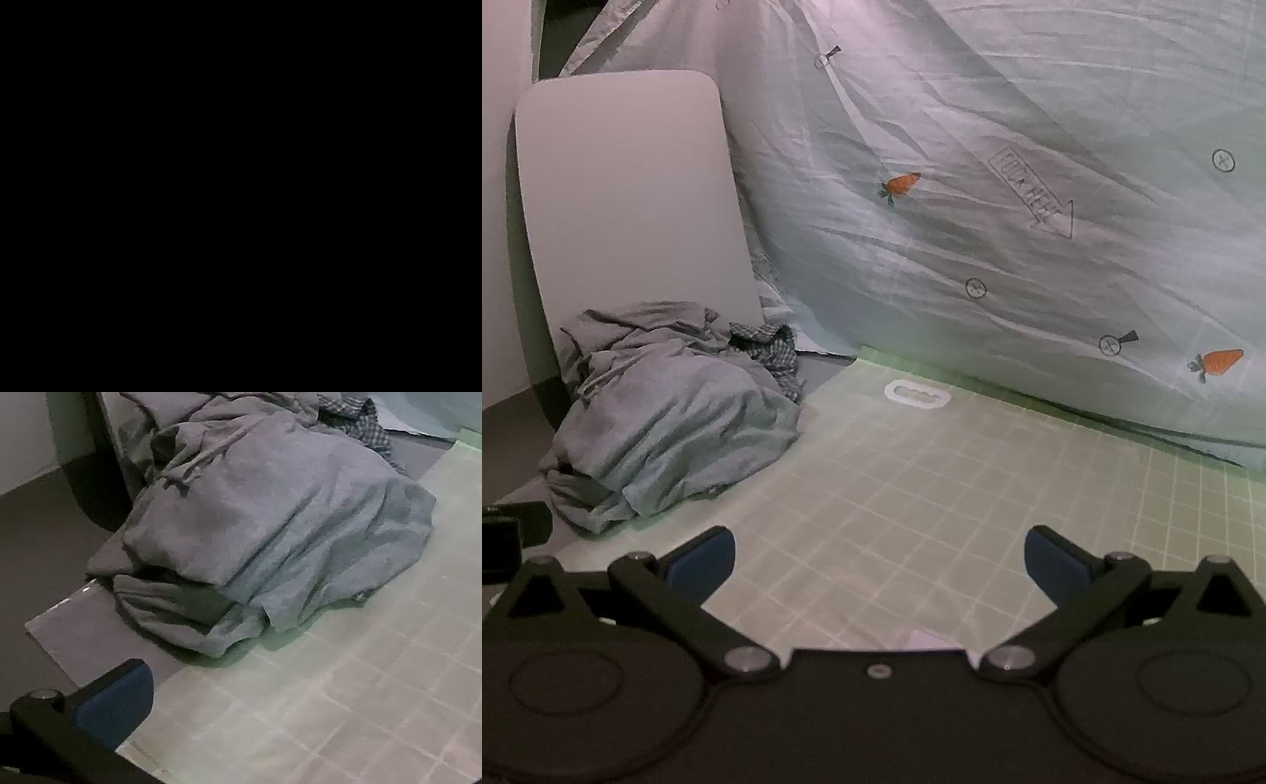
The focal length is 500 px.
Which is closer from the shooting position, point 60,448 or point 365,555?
point 365,555

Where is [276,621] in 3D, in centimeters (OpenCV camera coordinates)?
(2.9, 2.8, 41.1)

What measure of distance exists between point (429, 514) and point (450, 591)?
0.334ft

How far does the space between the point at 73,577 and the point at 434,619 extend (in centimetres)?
37.2

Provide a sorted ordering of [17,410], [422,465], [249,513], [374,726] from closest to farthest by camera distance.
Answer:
[374,726], [249,513], [17,410], [422,465]

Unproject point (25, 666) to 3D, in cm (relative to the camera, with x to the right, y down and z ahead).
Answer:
(-20.5, 7.6, 44.2)

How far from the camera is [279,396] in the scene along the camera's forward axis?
0.578 m

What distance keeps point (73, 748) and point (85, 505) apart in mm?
560

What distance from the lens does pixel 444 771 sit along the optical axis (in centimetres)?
30.8

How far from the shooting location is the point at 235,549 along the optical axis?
1.316 feet

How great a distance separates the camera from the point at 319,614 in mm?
448

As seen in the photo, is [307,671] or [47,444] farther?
[47,444]

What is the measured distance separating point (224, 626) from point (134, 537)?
121mm

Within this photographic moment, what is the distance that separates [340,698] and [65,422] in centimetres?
44.4

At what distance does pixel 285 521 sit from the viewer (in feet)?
1.356

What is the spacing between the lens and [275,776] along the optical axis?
1.080 ft

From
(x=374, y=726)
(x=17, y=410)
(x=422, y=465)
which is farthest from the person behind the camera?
(x=422, y=465)

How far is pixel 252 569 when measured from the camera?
41.5cm

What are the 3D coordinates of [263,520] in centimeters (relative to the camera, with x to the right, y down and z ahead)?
(1.9, -5.5, 41.1)

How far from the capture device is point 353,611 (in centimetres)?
44.5

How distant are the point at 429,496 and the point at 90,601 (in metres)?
0.369

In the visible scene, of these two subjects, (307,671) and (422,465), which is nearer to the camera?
(307,671)

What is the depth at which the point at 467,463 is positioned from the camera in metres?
0.612
